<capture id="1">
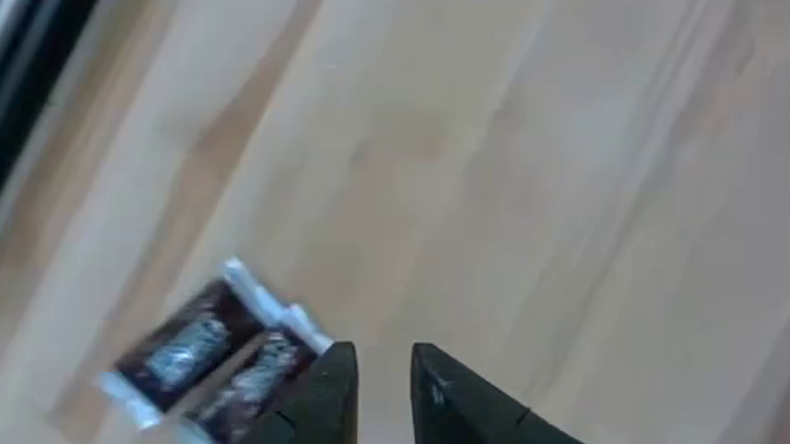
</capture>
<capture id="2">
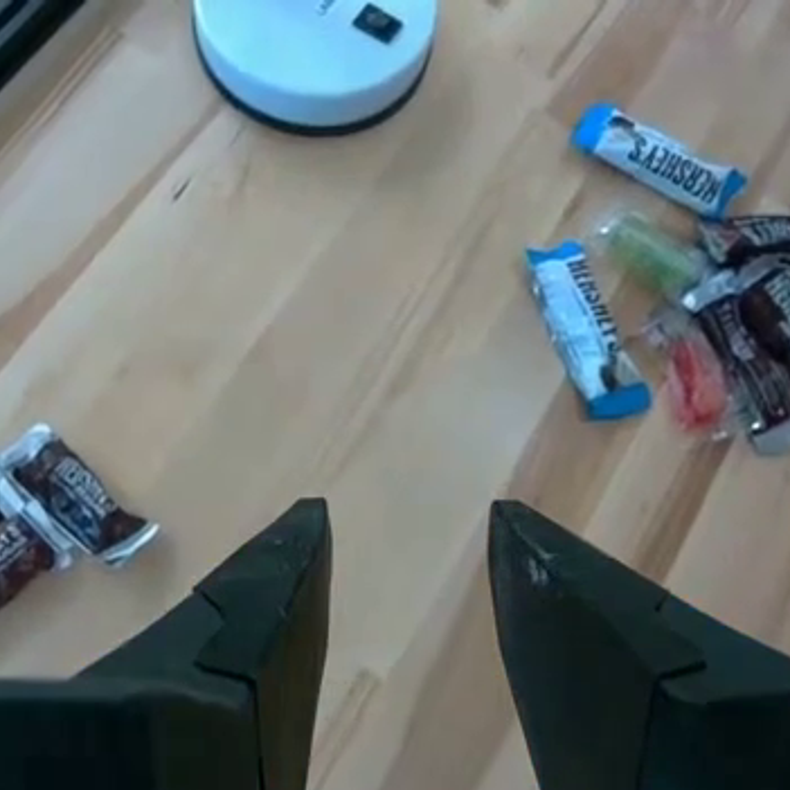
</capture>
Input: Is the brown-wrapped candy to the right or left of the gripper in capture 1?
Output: Left.
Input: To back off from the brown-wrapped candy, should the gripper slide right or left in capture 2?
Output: Right.
